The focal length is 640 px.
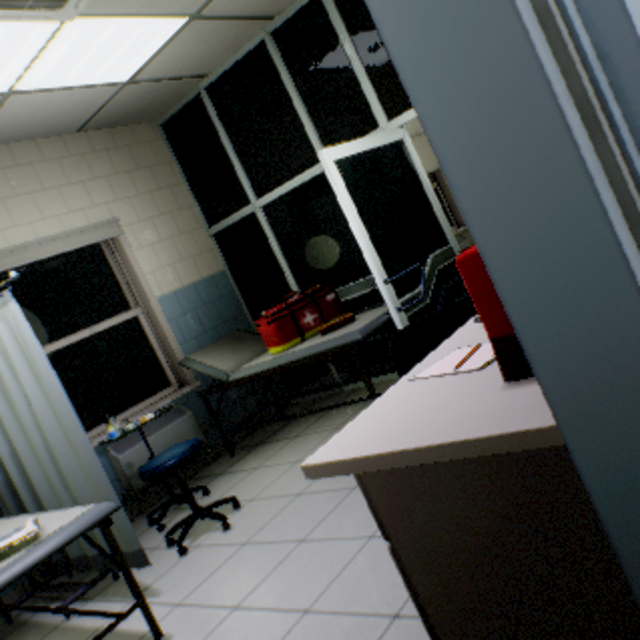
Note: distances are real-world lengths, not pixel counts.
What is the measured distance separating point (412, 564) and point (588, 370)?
0.94 metres

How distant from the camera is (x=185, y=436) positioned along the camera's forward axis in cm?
591

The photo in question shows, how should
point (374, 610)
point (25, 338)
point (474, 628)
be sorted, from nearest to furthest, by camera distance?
1. point (474, 628)
2. point (374, 610)
3. point (25, 338)

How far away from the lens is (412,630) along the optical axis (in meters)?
2.33

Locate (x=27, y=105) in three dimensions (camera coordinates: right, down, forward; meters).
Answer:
(-2.21, -1.65, 4.93)

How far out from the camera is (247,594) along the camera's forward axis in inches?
127

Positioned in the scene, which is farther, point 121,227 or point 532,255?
point 121,227

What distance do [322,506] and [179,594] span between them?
88 centimetres

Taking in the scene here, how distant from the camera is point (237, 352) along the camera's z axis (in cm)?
600

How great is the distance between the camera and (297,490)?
4299 millimetres

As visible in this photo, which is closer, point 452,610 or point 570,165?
point 570,165

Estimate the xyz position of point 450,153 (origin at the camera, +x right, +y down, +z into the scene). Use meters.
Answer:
(0.20, -0.25, 0.93)

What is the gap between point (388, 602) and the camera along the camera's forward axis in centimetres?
257

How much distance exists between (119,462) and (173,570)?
5.50 ft

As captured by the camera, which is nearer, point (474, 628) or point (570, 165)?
point (570, 165)

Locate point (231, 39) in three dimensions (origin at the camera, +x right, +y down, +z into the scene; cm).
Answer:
(-73, -238, 532)

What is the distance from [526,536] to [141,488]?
4.61 m

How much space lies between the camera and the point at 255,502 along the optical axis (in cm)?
447

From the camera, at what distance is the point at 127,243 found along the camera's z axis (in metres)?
6.09

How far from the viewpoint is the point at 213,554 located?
393cm

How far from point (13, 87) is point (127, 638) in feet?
11.9

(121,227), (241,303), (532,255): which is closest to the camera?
(532,255)

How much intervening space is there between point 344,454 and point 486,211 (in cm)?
84
